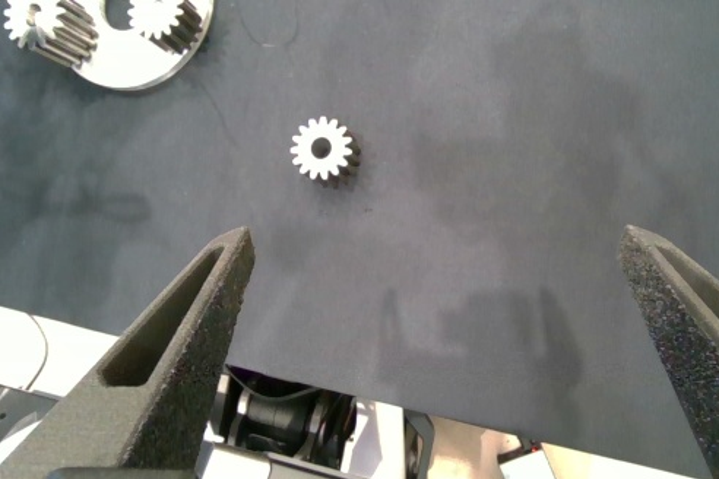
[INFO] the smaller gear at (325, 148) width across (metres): 0.043
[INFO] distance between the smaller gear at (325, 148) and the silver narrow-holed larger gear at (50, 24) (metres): 0.215
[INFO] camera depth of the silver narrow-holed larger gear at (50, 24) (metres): 0.330
